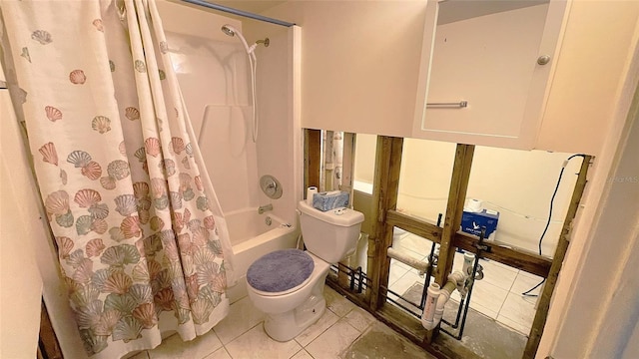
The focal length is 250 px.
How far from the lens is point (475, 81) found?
1012 mm

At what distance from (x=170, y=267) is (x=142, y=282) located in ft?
0.45

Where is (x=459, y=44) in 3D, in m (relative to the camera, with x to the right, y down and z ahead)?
(0.58, -0.56, 1.03)

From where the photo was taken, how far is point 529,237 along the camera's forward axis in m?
2.01

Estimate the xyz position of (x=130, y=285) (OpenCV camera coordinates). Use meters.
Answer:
(-0.93, 0.52, 1.23)

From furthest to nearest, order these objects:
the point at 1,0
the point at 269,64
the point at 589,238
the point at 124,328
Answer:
1. the point at 269,64
2. the point at 124,328
3. the point at 1,0
4. the point at 589,238

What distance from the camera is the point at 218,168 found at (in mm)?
2283

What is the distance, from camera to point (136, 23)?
1.06m

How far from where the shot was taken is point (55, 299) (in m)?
1.08

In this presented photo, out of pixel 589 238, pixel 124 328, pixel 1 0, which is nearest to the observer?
pixel 589 238

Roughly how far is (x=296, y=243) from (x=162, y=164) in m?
1.20

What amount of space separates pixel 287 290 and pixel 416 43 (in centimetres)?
143

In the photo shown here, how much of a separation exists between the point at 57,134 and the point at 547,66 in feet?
6.02

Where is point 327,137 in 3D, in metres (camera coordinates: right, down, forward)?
(0.06, -0.31, 1.80)

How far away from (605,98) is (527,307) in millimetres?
1519

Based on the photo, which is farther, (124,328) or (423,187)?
(423,187)

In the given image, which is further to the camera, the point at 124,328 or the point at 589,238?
the point at 124,328

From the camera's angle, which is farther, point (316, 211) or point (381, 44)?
point (316, 211)

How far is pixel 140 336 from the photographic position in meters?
1.30

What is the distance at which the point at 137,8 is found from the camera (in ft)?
3.51

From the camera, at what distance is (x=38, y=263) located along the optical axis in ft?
3.38

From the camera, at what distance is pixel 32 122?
3.09 ft

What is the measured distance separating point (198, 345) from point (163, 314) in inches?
11.1
